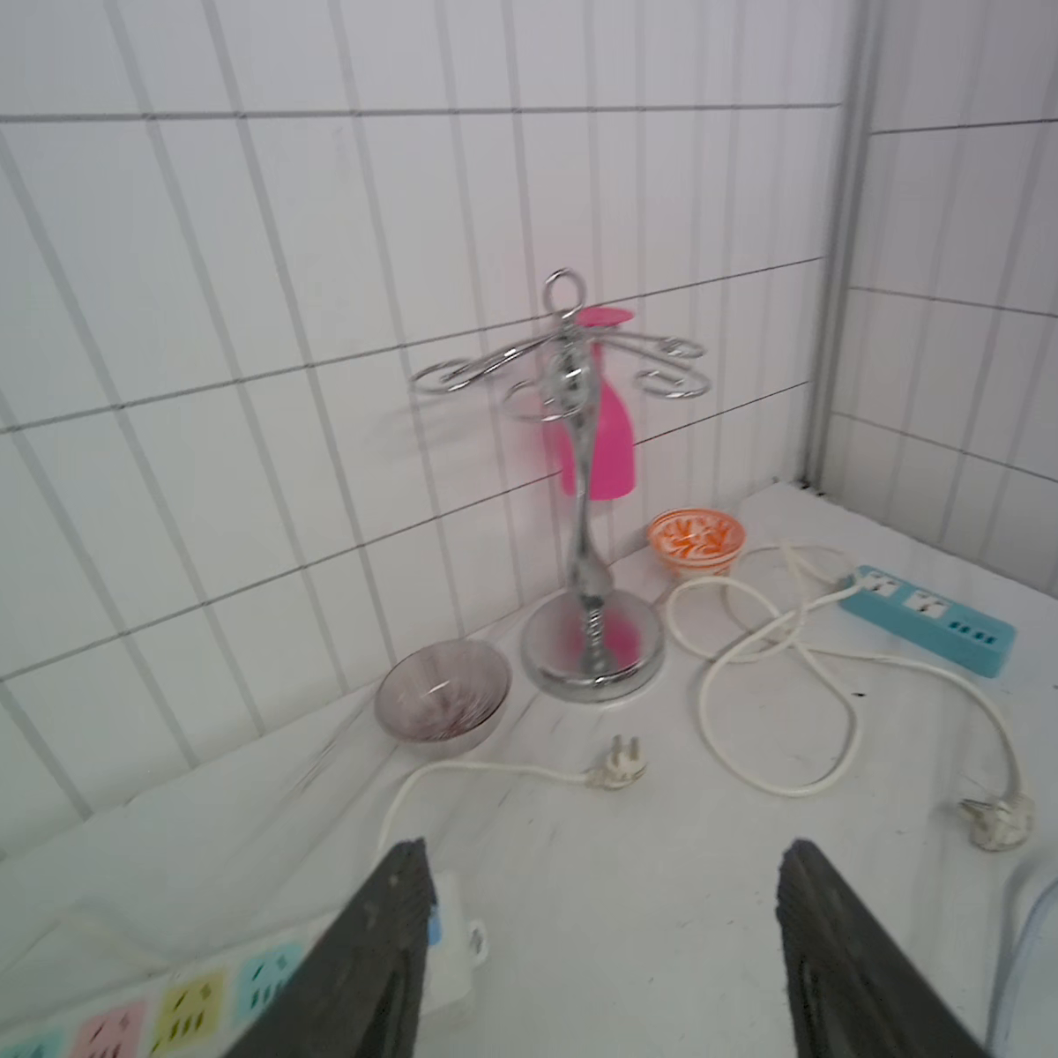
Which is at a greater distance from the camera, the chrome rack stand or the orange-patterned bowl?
The orange-patterned bowl, by depth.
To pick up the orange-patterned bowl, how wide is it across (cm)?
That'd be about 10.7 cm.
